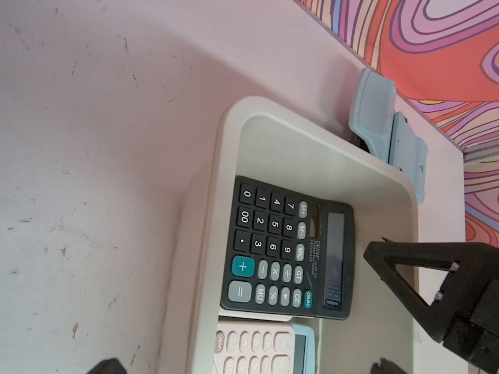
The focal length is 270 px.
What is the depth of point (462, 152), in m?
0.76
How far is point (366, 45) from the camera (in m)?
0.51
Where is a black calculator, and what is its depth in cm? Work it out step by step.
Location: (289, 266)
Edges: (284, 314), (298, 193)
Apparent size = √((298 - 284)² + (314 - 193)²) = 122 px
Actual size ≈ 11.7 cm
Depth = focal length · actual size / apparent size = 270 · 11.7 / 122 = 25.9 cm
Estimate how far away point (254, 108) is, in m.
0.17
